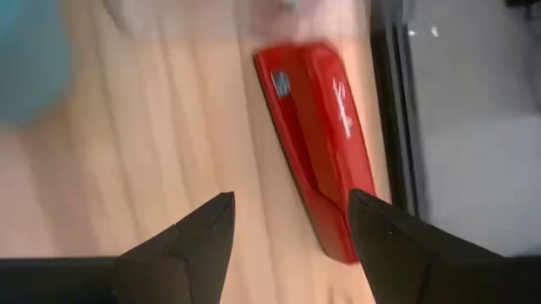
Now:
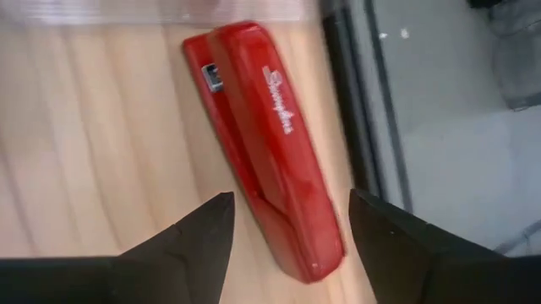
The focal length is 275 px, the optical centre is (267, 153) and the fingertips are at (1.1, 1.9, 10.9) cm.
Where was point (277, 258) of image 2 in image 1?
[322, 243]
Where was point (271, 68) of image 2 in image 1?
[338, 83]
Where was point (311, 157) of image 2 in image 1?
[364, 158]
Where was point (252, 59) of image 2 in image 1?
[322, 75]
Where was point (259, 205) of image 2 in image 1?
[312, 197]
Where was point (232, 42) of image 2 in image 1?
[307, 61]
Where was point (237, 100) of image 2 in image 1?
[309, 110]
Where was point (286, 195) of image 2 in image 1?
[340, 189]
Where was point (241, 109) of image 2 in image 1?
[309, 115]
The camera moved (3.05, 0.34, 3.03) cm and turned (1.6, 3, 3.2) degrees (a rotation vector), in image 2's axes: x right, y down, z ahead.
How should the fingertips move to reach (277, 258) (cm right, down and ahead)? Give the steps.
In image 1: (322, 243)
Lens distortion: small
Corrected for the turn = (322, 243) rotated by (-1.6, -3, -3.2) degrees = (313, 248)
Disparity in x = 313 − 277 = 36 px
Pixels from centre = 313 − 267 = 46 px
Depth = (focal length × move right − pixels from centre × move ahead) / disparity = (275 × 3.05 − 46 × 3.03) / 36 = (838.75 − 139.38) / 36 = 699.37 / 36 = 19.4 cm
Right of the camera = (x − centre x) × depth / focal length = (277 − 267) × 19.4 / 275 = 0.7 cm
Down from the camera = (y − centre y) × depth / focal length = (258 − 153) × 19.4 / 275 = 7.4 cm
Offset = (right, down, depth) − fingertips = (0.7, 7.4, 19.4) − (1.1, 1.9, 10.9) = (-0.4, 5.5, 8.5) cm
Between the fingers? no
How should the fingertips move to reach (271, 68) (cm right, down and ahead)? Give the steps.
In image 1: (338, 83)
Lens distortion: small
Corrected for the turn = (338, 83) rotated by (-1.6, -3, -3.2) degrees = (319, 89)
Disparity in x = 319 − 271 = 48 px
Pixels from centre = 319 − 267 = 52 px
Depth = (focal length × move right − pixels from centre × move ahead) / disparity = (275 × 3.05 − 52 × 3.03) / 48 = (838.75 − 157.56) / 48 = 681.19 / 48 = 14.2 cm
Right of the camera = (x − centre x) × depth / focal length = (271 − 267) × 14.2 / 275 = 0.2 cm
Down from the camera = (y − centre y) × depth / focal length = (68 − 153) × 14.2 / 275 = -4.4 cm
Offset = (right, down, depth) − fingertips = (0.2, -4.4, 14.2) − (1.1, 1.9, 10.9) = (-0.9, -6.3, 3.3) cm
Between the fingers? no
